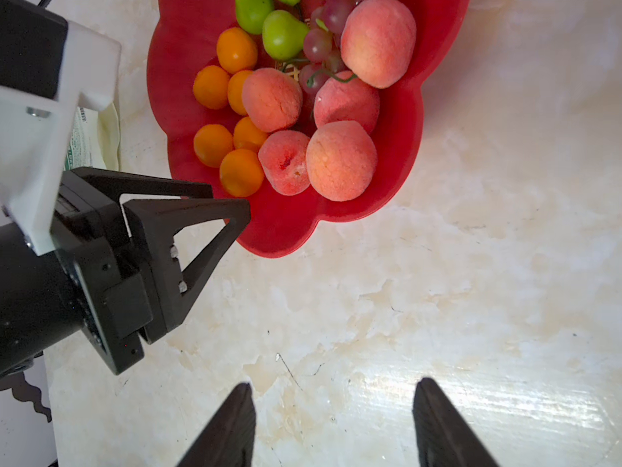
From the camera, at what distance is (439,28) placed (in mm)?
150

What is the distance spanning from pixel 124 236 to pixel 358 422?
202mm

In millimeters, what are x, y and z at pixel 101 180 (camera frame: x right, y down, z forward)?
(-120, -29, 202)

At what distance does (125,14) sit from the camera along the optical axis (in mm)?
388

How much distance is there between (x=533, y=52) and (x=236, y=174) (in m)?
0.195

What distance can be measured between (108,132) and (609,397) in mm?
505

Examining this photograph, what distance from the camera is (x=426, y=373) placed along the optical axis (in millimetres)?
223

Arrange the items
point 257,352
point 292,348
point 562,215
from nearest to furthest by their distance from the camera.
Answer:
point 562,215 → point 292,348 → point 257,352

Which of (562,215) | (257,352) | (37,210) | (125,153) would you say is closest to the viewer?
(37,210)

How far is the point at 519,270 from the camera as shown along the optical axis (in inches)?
7.16

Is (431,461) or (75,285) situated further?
(75,285)

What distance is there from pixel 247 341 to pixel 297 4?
0.270 metres

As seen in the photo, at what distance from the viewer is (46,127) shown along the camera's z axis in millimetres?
142

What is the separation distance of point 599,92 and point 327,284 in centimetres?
19.8

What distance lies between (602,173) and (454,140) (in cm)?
7.4

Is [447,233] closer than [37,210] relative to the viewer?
No

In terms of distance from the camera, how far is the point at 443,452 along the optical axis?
7.3cm

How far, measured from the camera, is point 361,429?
26.0 cm

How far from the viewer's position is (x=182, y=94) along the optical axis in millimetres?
277

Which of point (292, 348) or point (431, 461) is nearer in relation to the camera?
point (431, 461)

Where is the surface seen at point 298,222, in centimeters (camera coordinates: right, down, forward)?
(-0.7, -0.7, 21.4)

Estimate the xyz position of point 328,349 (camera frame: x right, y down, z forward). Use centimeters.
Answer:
(1.5, 8.3, 26.9)

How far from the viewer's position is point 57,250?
15.3 cm
